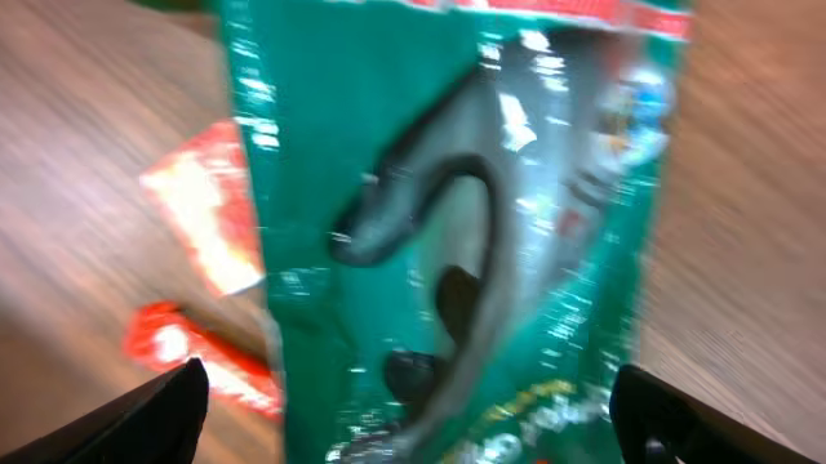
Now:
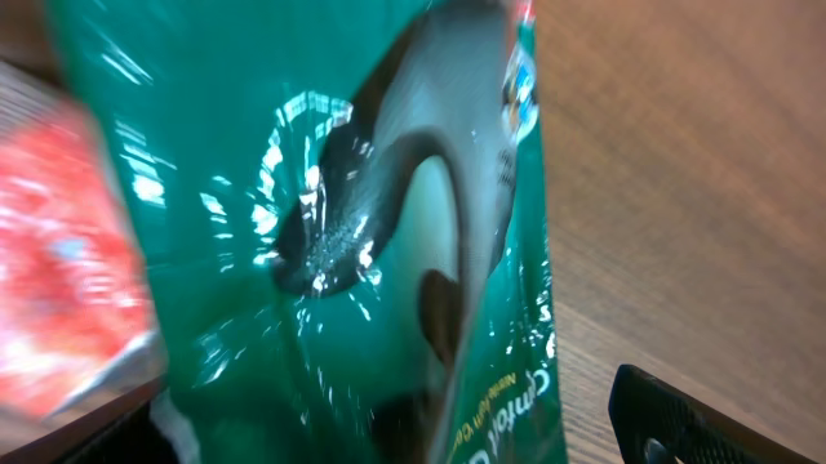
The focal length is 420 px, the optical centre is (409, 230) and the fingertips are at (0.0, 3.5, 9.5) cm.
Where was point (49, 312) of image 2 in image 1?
[234, 231]
